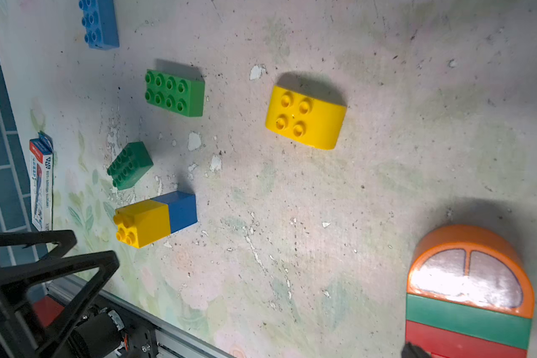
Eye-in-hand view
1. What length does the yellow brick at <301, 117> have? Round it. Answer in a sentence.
It measures roughly 6 cm.
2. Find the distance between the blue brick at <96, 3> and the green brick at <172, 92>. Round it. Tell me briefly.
Roughly 14 cm in a straight line.
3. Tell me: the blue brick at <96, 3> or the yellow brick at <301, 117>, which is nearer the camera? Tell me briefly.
Going with the yellow brick.
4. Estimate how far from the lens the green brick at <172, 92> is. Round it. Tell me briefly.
Roughly 28 cm from the viewpoint.
